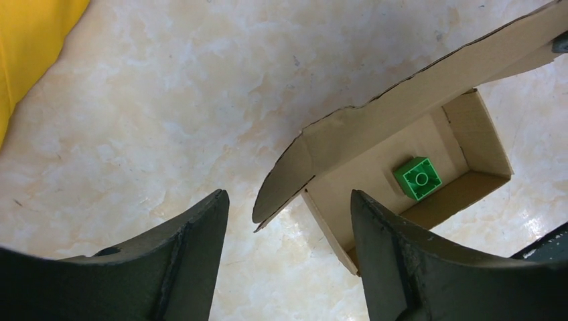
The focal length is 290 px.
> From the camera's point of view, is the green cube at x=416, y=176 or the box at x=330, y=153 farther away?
green cube
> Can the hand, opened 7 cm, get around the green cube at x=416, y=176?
Yes
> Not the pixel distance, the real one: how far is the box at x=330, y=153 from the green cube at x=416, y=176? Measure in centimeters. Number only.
19.2
